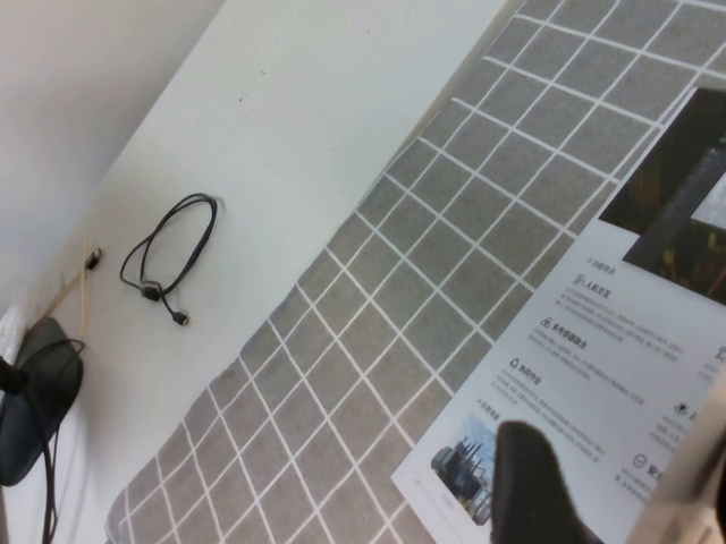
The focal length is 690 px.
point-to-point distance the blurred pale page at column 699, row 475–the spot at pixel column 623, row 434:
35 mm
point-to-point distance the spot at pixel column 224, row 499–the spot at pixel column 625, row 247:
335 mm
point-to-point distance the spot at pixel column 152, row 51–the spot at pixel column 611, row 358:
766 mm
